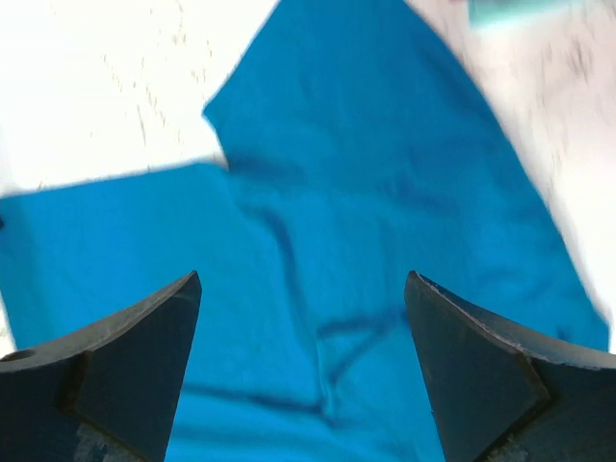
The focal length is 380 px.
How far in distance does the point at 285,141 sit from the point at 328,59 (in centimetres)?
6.7

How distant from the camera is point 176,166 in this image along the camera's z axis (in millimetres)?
337

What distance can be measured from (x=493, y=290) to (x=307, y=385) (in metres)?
0.17

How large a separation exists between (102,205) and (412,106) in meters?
0.31

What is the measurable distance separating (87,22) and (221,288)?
0.917 ft

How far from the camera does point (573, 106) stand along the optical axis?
226mm

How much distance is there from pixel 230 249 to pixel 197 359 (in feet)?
0.39

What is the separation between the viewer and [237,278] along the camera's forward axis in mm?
329

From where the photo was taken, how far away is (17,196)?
420mm

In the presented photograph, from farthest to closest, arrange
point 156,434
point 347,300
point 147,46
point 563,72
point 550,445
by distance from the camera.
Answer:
1. point 147,46
2. point 347,300
3. point 563,72
4. point 156,434
5. point 550,445

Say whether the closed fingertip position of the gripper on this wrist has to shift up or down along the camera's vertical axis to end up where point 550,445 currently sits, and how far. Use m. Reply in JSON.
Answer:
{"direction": "down", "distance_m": 0.017}

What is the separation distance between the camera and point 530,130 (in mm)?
236

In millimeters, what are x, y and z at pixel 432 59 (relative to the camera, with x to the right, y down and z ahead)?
(84, -114, 247)

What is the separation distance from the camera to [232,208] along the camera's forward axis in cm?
32.0

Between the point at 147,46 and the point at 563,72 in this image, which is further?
the point at 147,46

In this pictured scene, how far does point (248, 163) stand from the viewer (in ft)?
1.01

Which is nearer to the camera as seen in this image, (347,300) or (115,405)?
(115,405)

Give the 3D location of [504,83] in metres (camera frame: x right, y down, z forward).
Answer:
(0.126, -0.094, 0.237)

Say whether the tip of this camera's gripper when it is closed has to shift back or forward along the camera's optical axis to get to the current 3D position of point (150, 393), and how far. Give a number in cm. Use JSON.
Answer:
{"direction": "back", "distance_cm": 4.7}

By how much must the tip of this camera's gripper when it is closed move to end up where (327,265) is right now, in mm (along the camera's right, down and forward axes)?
(19, 5, 147)

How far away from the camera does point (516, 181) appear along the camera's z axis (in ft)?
0.78

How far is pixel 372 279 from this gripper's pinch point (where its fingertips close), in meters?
0.15

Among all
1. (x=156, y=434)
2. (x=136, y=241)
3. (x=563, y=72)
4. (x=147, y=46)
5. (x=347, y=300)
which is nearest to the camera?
(x=156, y=434)

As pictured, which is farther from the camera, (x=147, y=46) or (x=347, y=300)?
(x=147, y=46)

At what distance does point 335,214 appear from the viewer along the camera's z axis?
28.8 cm

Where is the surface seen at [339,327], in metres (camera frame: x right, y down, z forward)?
(0.026, 0.077, 0.301)

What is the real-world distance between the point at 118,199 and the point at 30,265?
0.542 feet
